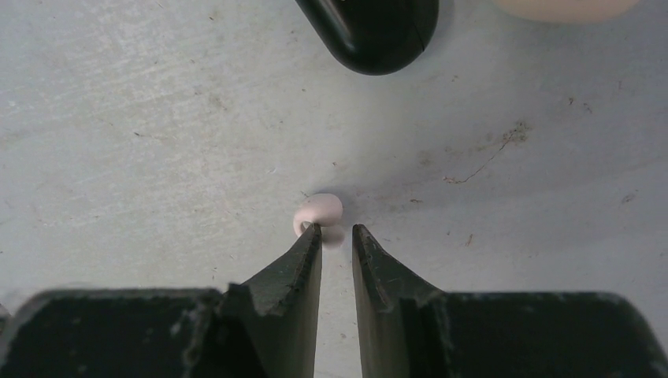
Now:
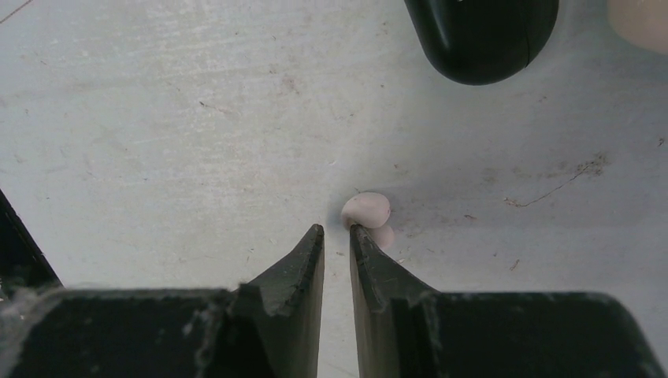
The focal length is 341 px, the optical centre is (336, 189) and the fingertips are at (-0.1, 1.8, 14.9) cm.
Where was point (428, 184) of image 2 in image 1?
[369, 175]
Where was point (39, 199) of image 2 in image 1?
out of view
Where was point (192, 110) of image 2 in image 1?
[129, 142]
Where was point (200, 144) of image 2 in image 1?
[143, 173]
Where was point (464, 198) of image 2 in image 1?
[406, 183]
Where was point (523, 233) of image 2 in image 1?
[469, 208]
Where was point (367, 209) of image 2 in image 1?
[322, 209]
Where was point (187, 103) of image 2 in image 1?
[122, 136]
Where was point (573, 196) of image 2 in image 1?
[506, 164]
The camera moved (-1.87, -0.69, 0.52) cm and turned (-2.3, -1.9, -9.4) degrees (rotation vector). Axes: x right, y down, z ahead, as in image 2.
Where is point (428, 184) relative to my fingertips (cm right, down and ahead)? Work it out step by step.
In image 1: (369, 175)
Lens distortion: small
With the camera's turn undone = (369, 175) rotated by (2.3, 1.9, 9.4) degrees = (383, 168)
Parallax in x = 383 - 428 = -45 px
Pixels from centre = 383 - 336 = 47 px
Depth = (focal length * move right - pixels from centre * move ahead) / parallax = (341 * (-1.87) - 47 * 0.52) / (-45) = (-637.67 - 24.44) / (-45) = -662.11 / (-45) = 14.7 cm
Right of the camera = (x - centre x) * depth / focal length = (428 - 336) * 14.7 / 341 = 4.0 cm
Down from the camera = (y - centre y) * depth / focal length = (184 - 189) * 14.7 / 341 = -0.2 cm
Offset = (right, down, depth) - fingertips = (4.0, -0.2, 14.7) - (-0.1, 1.8, 14.9) = (4.1, -2.0, -0.2) cm
Would the fingertips close on that exact spot? maybe
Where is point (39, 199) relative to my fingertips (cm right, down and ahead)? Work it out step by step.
In image 1: out of view, so can't triangulate
Depth by eye: about 16.3 cm
Right of the camera: about -14.4 cm
Down from the camera: about 0.5 cm
Offset = (right, down, depth) - fingertips = (-14.4, 0.5, 16.3) - (-0.1, 1.8, 14.9) = (-14.3, -1.3, 1.4) cm
Would the fingertips close on that exact spot? no
